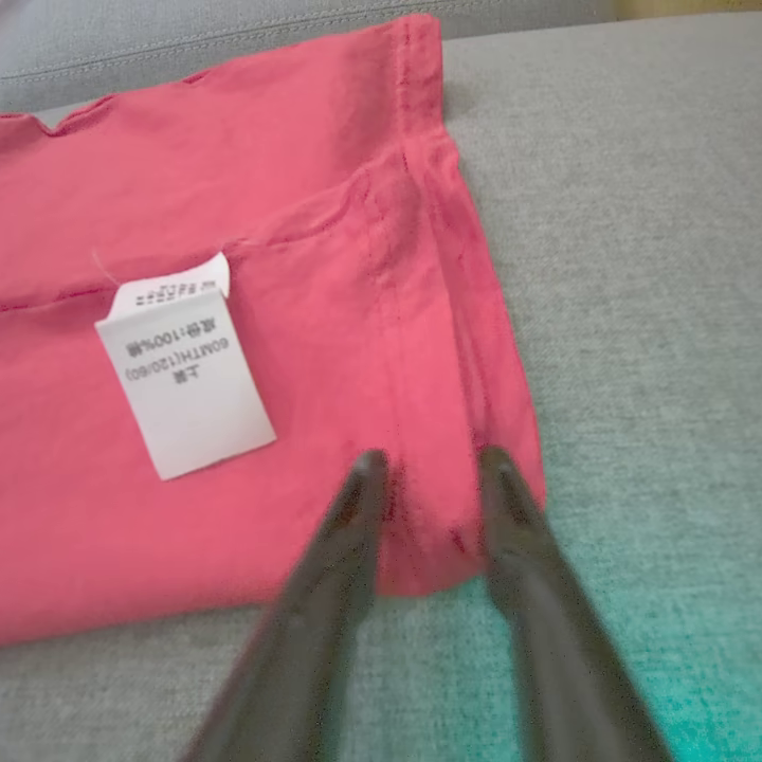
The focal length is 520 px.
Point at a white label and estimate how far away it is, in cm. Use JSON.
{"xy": [173, 345], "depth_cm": 10.1}
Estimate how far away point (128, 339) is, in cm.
9.9
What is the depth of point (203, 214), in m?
0.153
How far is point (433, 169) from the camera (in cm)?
14.7
